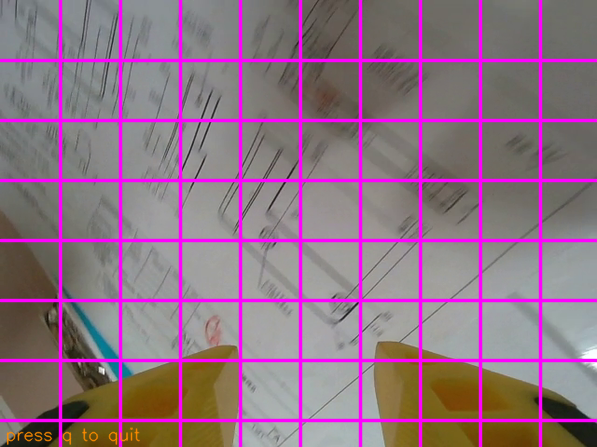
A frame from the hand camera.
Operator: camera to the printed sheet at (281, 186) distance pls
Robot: Close to 6 inches.
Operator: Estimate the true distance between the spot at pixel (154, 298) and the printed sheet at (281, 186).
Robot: Best guess: 5 inches.
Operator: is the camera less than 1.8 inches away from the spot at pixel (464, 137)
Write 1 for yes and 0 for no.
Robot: 0
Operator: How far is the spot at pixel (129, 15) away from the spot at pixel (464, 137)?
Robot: About 6 inches.
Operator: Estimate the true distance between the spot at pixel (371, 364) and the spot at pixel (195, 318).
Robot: Close to 4 inches.
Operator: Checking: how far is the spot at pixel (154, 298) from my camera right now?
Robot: 9 inches from the camera.
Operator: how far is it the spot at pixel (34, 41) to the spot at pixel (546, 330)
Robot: Close to 11 inches.
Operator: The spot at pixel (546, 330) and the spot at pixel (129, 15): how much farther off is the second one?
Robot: The gap is 2 inches.
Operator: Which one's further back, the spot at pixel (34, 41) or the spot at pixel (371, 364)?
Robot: The spot at pixel (34, 41).
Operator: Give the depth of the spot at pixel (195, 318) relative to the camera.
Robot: Estimated at 8 inches.
